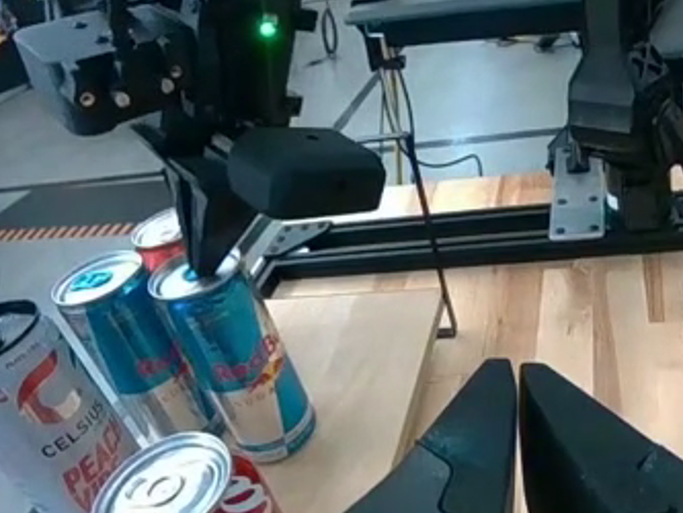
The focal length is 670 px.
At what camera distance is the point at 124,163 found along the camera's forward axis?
3826mm

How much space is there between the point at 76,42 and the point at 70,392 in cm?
17.0

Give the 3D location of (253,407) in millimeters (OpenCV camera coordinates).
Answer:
(-51, 91, 411)

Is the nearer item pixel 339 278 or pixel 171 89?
pixel 171 89

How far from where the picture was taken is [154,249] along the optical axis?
0.458 m

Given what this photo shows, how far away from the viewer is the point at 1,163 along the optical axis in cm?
436.5

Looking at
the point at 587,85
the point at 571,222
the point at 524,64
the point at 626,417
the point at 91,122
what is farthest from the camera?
the point at 524,64

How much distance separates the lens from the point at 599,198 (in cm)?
61.6

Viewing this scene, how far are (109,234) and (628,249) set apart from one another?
281.0 cm

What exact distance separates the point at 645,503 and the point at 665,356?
45.4cm

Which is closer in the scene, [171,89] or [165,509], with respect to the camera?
[165,509]

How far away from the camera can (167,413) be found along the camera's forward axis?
0.435m

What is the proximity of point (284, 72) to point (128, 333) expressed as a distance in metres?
0.181

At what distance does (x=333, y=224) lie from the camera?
73.1cm

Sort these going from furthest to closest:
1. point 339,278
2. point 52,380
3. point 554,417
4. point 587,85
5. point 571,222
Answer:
point 339,278, point 571,222, point 587,85, point 52,380, point 554,417

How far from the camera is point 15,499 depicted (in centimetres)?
185.4

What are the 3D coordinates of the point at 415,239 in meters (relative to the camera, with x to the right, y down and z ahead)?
(0.077, -0.018, 0.680)

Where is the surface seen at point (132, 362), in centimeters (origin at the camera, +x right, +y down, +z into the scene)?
(-12.0, 6.2, 41.2)

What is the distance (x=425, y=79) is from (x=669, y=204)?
3.393m

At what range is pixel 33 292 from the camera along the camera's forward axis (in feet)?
9.223

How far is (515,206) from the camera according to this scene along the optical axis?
65.5 centimetres

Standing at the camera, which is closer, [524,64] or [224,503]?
[224,503]

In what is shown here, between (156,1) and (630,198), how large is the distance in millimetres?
414
